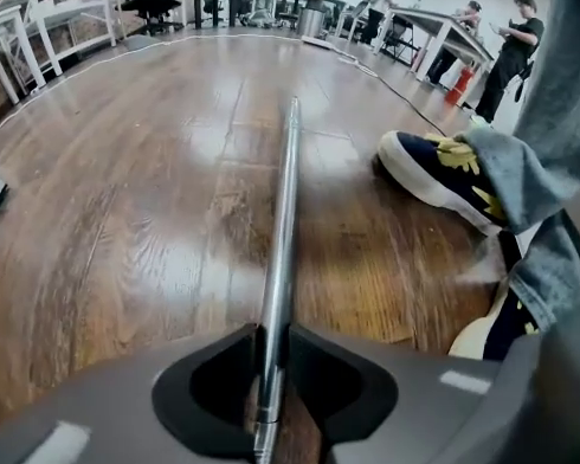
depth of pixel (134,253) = 4.1 inches
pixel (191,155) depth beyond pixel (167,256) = 2.1 inches
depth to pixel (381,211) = 7.1 inches
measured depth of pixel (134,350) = 3.4 inches
